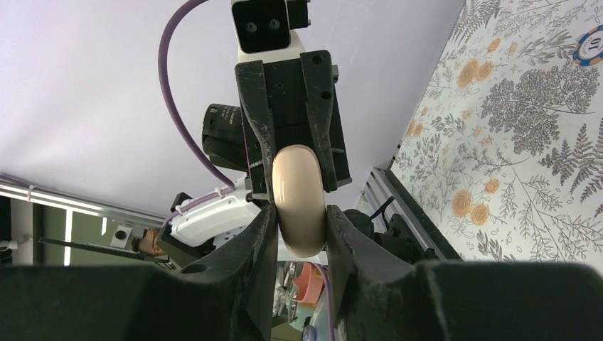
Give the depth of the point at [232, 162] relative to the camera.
The photo places the point at [232, 162] at a depth of 0.331 m.
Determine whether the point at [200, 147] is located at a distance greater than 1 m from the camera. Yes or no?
no
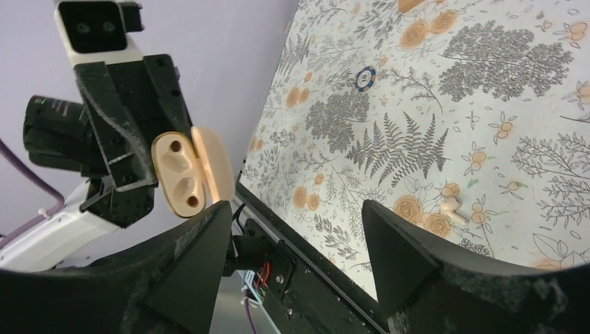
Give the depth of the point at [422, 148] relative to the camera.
The photo places the point at [422, 148] at a depth of 0.355 m.
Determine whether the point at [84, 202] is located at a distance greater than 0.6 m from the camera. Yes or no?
no
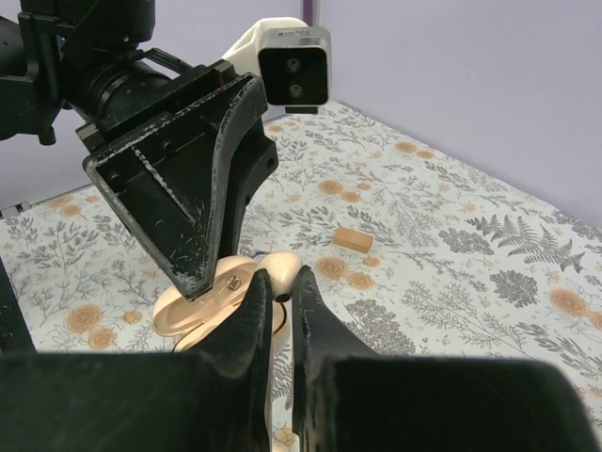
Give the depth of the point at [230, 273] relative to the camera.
The photo places the point at [230, 273] at a depth of 0.175 m.
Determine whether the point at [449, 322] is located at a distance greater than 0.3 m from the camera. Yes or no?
yes
